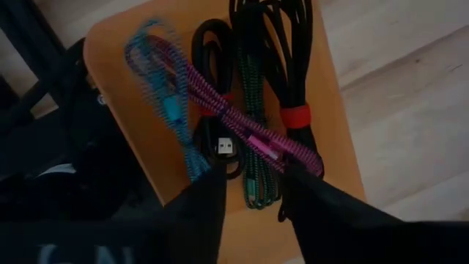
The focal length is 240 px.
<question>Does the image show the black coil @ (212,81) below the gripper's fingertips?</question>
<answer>No.</answer>
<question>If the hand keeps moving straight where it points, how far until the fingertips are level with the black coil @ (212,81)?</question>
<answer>74 mm.</answer>
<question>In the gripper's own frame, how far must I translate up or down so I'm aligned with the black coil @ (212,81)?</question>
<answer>33 mm up.</answer>
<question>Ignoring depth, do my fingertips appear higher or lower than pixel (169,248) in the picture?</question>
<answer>Higher.</answer>
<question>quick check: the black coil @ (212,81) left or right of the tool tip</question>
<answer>Left.</answer>
